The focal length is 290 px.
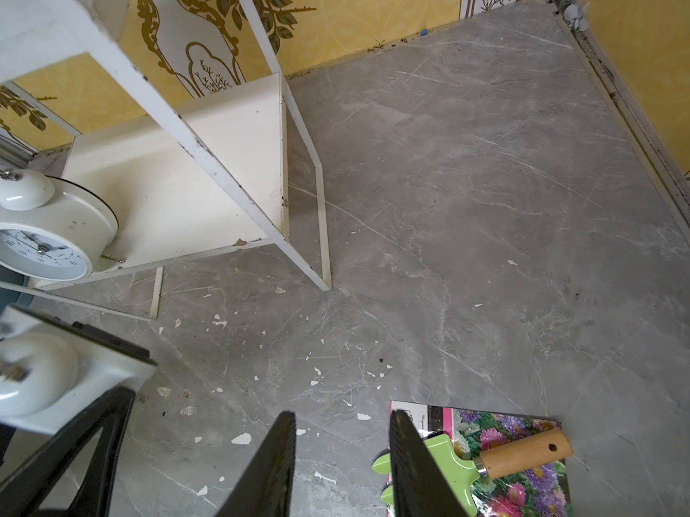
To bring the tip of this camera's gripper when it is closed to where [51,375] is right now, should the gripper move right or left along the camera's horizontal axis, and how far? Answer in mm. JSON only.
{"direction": "left", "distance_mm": 130}

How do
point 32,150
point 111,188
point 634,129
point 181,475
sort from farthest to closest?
point 32,150 > point 634,129 > point 181,475 > point 111,188

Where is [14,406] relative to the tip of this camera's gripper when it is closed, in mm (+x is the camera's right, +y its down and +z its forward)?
(-140, 8, 25)

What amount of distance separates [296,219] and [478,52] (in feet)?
1.354

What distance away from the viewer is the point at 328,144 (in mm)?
501

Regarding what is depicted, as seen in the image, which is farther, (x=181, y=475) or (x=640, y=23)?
(x=640, y=23)

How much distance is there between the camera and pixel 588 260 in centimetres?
35.8

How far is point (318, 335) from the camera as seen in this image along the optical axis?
388 mm

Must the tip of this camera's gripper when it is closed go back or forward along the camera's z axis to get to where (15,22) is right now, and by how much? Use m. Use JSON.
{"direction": "forward", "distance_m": 0.020}

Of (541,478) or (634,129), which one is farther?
(634,129)

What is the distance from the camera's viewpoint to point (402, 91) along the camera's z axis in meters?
0.510

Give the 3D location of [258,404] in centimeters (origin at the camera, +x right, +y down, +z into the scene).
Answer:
(-11.2, 17.6, 37.1)

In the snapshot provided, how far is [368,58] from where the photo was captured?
55.7 centimetres

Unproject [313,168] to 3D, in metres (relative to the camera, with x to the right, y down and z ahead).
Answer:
(-0.054, -0.141, 0.489)

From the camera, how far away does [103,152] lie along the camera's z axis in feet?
1.168

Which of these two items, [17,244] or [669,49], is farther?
[669,49]

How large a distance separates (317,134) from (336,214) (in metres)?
0.161

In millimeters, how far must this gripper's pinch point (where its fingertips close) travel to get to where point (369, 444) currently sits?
282

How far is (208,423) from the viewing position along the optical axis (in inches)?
14.74

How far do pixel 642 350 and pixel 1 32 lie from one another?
1.738ft

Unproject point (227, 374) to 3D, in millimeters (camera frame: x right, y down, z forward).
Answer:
(-161, 149, 393)

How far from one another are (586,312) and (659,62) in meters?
0.360

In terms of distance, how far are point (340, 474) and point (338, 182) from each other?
370 millimetres

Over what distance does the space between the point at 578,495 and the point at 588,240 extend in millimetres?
258

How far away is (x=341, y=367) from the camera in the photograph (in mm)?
368

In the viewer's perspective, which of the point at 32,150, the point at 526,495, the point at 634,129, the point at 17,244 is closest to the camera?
the point at 17,244

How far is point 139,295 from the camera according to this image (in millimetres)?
467
